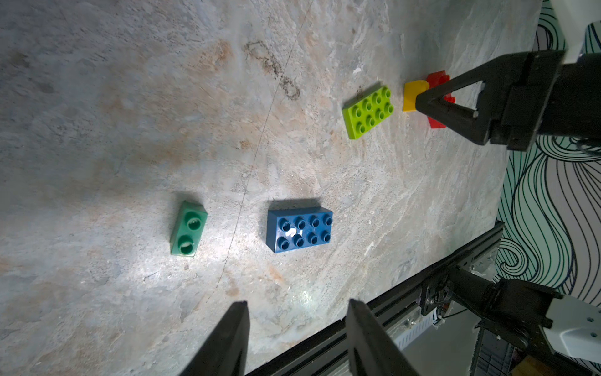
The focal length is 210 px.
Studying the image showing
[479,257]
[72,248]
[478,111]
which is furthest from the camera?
[479,257]

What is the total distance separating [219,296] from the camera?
18.4 cm

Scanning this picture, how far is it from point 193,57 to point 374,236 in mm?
266

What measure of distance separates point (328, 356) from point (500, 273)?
639mm

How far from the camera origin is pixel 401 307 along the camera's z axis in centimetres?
35.8

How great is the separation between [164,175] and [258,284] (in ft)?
0.400

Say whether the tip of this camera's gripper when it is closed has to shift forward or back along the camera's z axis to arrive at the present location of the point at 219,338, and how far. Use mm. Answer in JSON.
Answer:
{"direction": "back", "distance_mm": 24}

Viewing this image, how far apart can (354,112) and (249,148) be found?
4.34 inches

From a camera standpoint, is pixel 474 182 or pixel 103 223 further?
pixel 474 182

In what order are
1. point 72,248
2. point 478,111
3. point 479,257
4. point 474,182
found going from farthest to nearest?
1. point 479,257
2. point 474,182
3. point 478,111
4. point 72,248

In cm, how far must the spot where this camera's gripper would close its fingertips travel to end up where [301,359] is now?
20.8

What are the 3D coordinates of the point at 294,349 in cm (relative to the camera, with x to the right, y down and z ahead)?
(-0.3, 17.5, 25.0)

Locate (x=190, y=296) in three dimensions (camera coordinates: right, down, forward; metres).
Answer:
(-0.086, 0.080, 0.171)

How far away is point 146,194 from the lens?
0.468ft

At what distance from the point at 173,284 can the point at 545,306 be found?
490 mm

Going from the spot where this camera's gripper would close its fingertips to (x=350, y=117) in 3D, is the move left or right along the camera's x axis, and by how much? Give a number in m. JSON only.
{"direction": "right", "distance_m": 0.053}

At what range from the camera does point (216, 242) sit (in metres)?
0.174

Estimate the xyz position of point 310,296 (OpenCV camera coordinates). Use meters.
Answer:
(0.016, 0.113, 0.244)

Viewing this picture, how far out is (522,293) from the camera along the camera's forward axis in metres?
0.333

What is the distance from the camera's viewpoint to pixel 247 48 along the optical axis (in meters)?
0.159

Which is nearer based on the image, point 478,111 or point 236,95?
point 236,95

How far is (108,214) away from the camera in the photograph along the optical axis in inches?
5.27

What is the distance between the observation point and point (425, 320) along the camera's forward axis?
0.419 meters

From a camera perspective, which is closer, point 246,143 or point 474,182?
point 246,143

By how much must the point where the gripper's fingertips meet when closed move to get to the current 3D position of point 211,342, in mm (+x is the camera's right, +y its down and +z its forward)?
(-28, -4, -26)

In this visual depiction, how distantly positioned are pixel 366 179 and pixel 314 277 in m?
0.124

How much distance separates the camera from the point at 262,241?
197 millimetres
